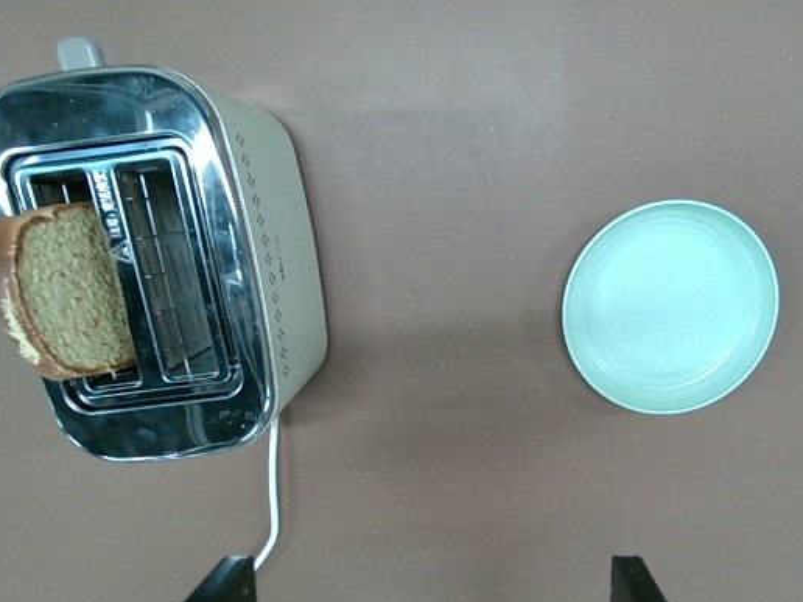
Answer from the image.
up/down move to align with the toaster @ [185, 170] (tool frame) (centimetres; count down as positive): -14.7
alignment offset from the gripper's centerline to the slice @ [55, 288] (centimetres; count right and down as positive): [-23.6, -7.6]
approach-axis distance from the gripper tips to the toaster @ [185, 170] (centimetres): 21.0
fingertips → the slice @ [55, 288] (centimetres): 31.5
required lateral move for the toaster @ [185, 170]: left
